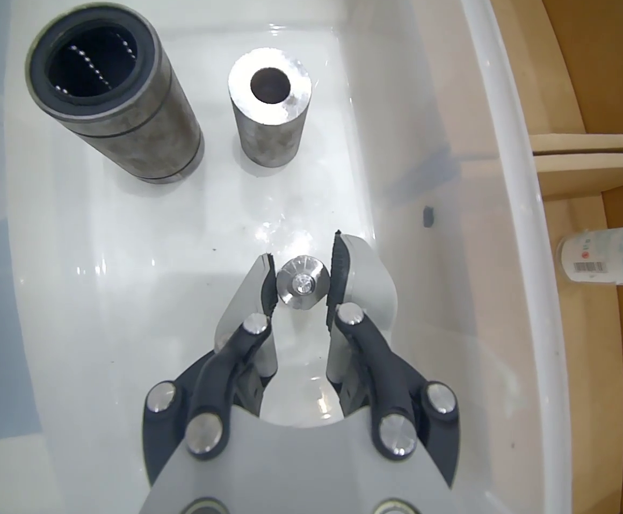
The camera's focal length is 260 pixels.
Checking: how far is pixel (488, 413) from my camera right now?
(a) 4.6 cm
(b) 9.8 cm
b
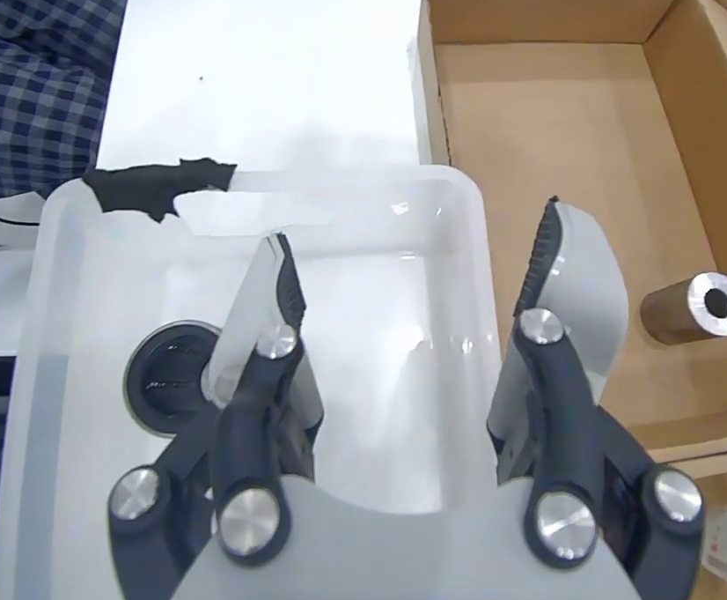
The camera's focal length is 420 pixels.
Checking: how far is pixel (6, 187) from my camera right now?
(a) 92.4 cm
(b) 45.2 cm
b
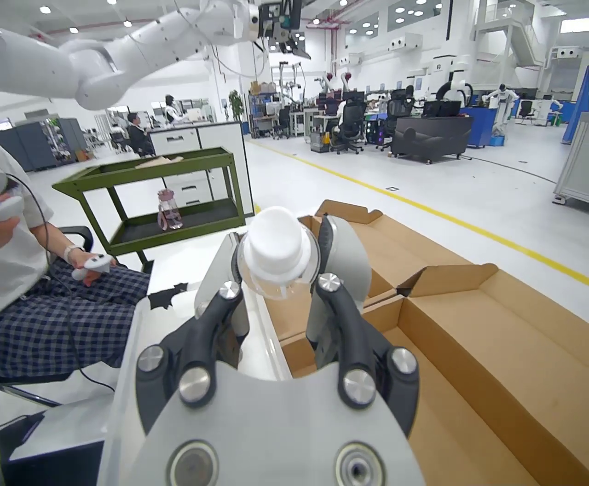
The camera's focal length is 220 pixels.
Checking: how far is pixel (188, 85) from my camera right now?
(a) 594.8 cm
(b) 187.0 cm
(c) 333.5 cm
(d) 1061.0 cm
a
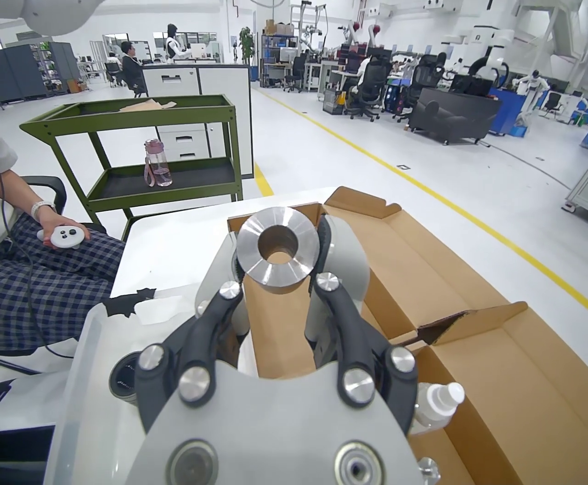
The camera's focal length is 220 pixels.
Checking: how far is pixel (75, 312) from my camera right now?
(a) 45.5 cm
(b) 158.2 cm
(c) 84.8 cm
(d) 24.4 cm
a
